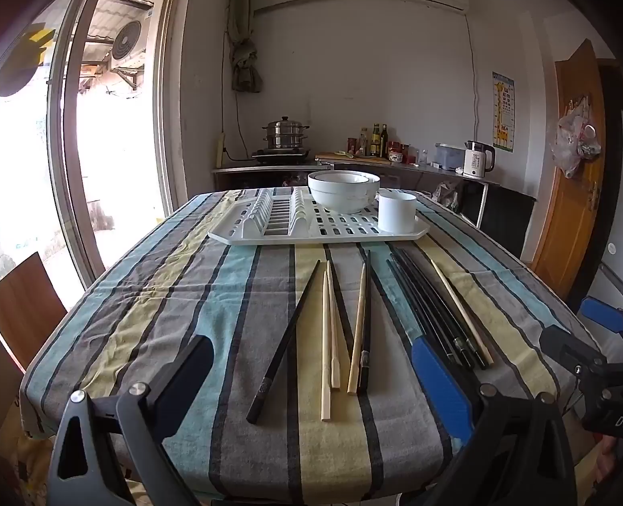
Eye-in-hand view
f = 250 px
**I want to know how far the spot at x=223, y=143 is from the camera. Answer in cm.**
141.6 cm

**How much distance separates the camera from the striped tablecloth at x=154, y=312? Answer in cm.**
23.2 cm

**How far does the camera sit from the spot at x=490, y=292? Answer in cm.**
26.9 cm

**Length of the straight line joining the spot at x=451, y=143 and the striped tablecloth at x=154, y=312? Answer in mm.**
2012 mm

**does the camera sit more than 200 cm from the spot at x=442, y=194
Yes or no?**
no

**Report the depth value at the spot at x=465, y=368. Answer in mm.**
169 mm

